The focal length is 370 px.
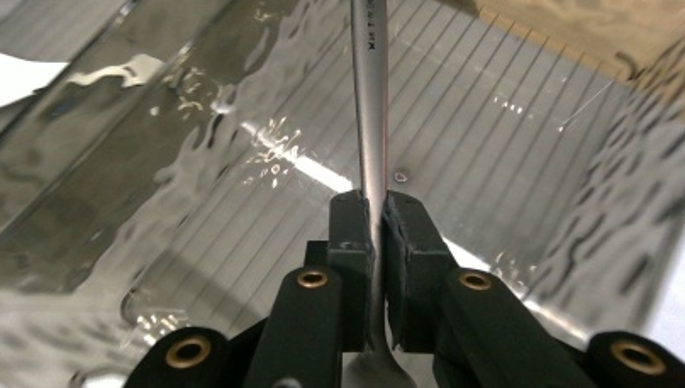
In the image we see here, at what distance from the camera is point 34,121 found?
0.11 metres

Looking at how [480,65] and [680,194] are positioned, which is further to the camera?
[480,65]

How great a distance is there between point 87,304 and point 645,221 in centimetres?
22.4

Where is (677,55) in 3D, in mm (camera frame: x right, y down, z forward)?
(150, -63, 168)

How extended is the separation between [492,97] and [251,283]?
156 millimetres

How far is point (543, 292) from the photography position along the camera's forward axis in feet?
0.50

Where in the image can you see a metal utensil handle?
(370, 92)

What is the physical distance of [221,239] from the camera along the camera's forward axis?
6.92 inches

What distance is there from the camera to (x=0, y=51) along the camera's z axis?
212 mm

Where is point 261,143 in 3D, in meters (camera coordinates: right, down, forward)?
(-0.042, -0.026, 0.190)

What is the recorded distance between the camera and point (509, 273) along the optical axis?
0.17m

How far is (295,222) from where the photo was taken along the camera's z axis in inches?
6.98

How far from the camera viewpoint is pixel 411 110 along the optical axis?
0.20m

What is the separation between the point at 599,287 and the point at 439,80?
0.13 metres

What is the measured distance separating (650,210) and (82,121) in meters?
0.19

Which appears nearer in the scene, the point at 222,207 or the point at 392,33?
the point at 222,207

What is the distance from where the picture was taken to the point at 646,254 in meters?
0.11
